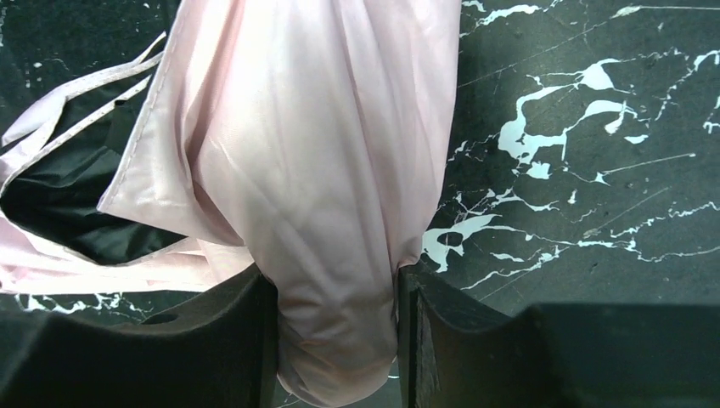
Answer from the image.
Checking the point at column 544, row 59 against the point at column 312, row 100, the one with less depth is the point at column 312, row 100.
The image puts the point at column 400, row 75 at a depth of 9.9 cm.
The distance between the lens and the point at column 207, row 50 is 9.2 cm.
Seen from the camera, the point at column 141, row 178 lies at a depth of 9.5 cm.
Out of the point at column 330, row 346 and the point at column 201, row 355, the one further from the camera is the point at column 330, row 346.
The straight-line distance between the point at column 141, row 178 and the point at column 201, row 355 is 5.5 cm.
